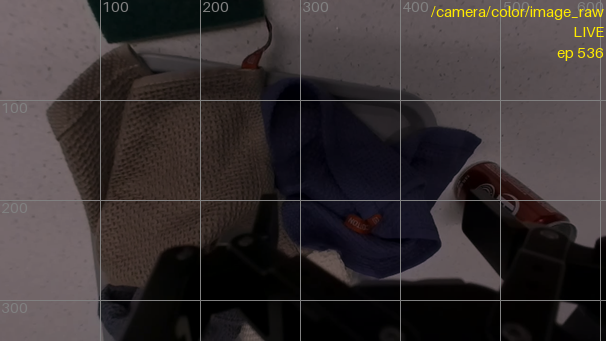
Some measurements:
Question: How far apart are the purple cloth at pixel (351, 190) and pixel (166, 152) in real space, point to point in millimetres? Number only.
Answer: 151

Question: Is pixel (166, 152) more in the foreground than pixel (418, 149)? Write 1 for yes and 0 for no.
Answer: 1

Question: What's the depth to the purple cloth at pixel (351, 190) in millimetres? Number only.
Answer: 294

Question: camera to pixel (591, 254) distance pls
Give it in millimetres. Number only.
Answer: 112

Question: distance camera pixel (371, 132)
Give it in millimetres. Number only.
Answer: 314

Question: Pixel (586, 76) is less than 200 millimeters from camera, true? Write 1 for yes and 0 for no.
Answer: 0

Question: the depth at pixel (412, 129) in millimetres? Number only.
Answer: 329

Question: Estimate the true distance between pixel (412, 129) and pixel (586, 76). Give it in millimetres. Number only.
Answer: 177

